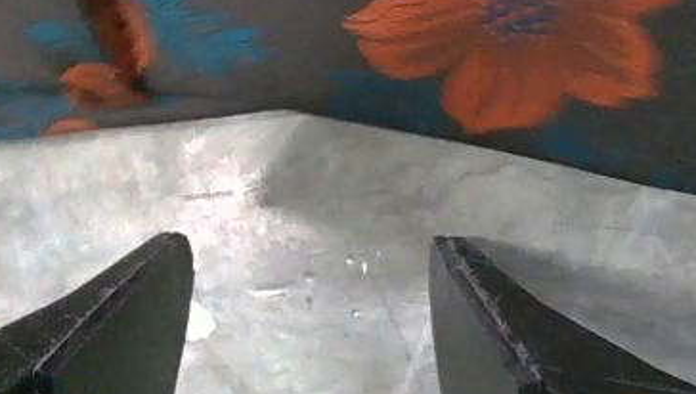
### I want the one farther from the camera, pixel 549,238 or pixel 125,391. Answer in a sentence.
Given pixel 549,238 and pixel 125,391, the farther one from the lens is pixel 549,238.

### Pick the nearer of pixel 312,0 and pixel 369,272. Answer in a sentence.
Between pixel 312,0 and pixel 369,272, the one more in the foreground is pixel 312,0.

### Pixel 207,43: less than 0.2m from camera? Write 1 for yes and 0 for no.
1

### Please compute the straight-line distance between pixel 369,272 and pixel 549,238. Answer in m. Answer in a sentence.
The distance of pixel 369,272 from pixel 549,238 is about 0.04m.

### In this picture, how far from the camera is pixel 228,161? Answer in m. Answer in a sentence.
Pixel 228,161 has a depth from the camera of 0.16m.

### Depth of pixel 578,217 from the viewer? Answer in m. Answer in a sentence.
Seen from the camera, pixel 578,217 lies at a depth of 0.14m.

